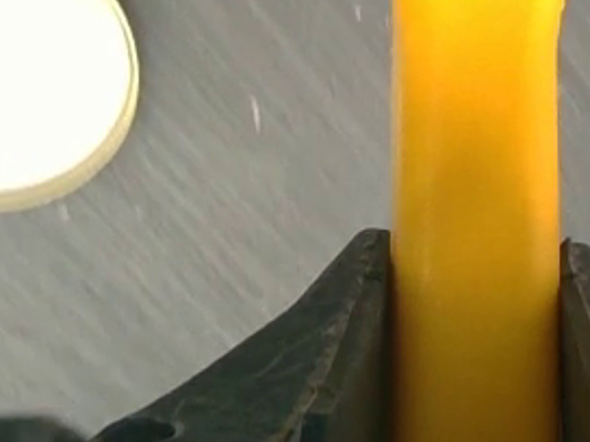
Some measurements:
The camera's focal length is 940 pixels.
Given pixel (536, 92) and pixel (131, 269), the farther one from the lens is pixel (131, 269).
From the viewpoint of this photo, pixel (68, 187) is 326 millimeters away.
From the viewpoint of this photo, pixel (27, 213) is 332 millimeters away.
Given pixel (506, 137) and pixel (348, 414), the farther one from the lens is pixel (506, 137).
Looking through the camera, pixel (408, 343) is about 119 millimeters away.
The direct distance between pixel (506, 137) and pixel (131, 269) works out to 244 millimeters.
